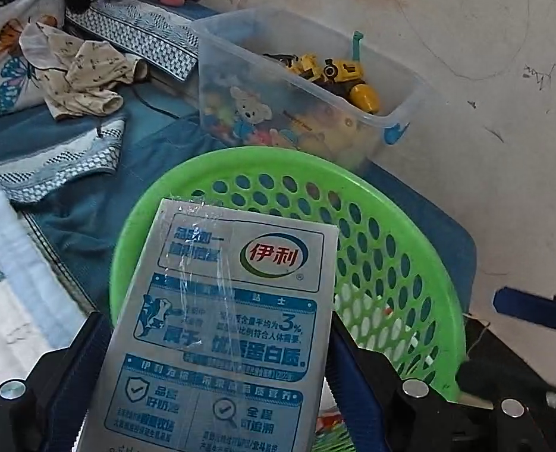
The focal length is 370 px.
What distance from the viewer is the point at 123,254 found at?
204 millimetres

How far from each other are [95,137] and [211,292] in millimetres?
713

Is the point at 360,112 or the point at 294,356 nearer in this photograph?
the point at 294,356

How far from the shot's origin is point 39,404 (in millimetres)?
60

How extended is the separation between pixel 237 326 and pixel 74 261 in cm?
52.1

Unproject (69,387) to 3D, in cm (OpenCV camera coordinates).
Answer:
(-4.8, 3.9, 7.1)

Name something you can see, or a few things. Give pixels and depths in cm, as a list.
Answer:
- grey-blue milk carton (213, 373): 9.7 cm
- green basket (403, 272): 33.2 cm

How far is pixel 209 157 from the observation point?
285 millimetres

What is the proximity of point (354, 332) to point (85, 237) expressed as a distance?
44.8cm

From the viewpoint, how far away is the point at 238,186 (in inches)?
12.63

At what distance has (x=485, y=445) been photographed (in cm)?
6.6

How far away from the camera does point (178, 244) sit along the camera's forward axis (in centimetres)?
12.1

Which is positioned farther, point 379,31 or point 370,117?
point 379,31

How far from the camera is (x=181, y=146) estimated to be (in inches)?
29.86

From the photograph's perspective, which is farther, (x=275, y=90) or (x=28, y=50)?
(x=28, y=50)

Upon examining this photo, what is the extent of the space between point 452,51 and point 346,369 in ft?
2.605

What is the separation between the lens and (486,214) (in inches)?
31.87

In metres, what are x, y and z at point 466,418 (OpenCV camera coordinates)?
(0.049, 0.047, 0.073)
